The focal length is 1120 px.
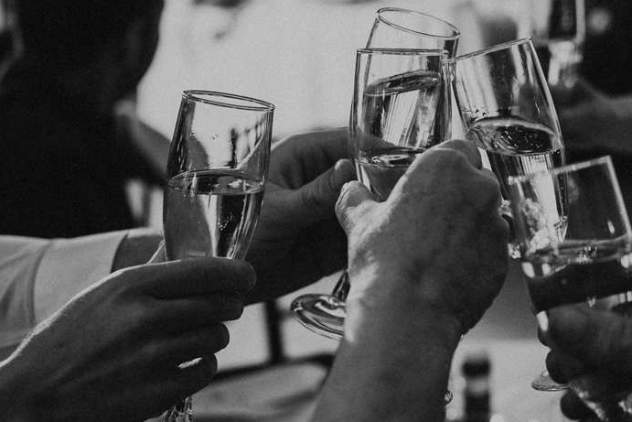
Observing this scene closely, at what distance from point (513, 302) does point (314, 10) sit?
182 centimetres

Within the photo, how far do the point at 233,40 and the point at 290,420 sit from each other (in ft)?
10.9

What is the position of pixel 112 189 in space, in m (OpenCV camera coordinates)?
(-0.39, -0.04, 2.23)

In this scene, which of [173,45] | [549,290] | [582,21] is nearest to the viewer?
[549,290]

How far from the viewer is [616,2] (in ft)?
17.2

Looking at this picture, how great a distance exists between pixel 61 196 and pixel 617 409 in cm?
141

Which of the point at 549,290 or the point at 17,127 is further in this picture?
the point at 17,127

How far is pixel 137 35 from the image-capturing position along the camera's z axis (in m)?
2.26

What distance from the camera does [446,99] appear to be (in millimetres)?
1014

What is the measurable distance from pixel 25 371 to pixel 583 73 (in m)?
4.66

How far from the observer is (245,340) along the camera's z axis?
3864 millimetres

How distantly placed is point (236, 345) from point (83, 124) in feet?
5.57

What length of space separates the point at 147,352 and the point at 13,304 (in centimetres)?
52

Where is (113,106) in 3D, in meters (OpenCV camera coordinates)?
(-0.41, -0.21, 2.34)

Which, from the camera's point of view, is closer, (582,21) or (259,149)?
(259,149)

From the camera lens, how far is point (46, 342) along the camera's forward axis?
940 mm

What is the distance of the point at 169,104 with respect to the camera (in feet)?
16.1

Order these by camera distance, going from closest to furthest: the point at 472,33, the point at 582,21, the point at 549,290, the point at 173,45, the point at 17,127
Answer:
the point at 549,290
the point at 582,21
the point at 17,127
the point at 472,33
the point at 173,45

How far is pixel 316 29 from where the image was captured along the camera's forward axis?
179 inches

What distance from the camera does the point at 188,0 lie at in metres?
4.95

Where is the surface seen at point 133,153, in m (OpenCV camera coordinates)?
(-0.40, -0.13, 2.55)

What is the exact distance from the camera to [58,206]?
2.11 metres

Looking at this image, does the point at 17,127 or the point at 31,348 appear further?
the point at 17,127
